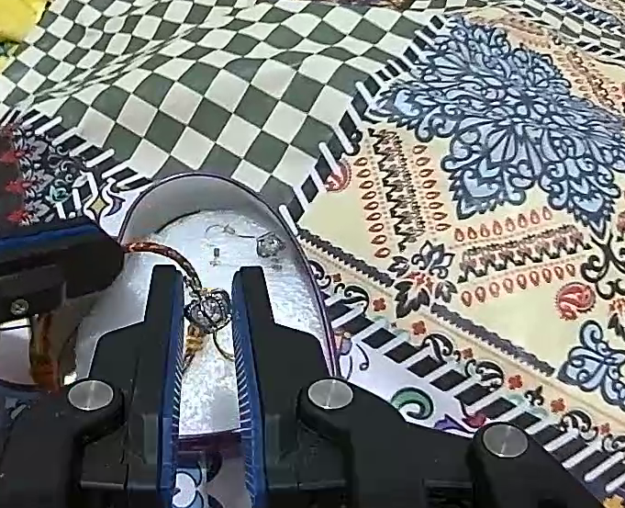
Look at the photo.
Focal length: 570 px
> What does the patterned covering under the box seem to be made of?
Printed fabric or a similar sheet.
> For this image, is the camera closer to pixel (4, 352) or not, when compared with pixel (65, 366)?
nope
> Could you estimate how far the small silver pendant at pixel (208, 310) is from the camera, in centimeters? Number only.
19.2
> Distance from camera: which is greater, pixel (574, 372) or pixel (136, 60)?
pixel (136, 60)
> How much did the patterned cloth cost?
Can't tell from the photo.
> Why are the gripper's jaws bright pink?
They're not pink; they're black and blue.
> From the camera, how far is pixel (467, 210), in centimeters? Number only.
21.0
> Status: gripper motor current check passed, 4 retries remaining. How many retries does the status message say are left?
The status message says 4 retries are left.
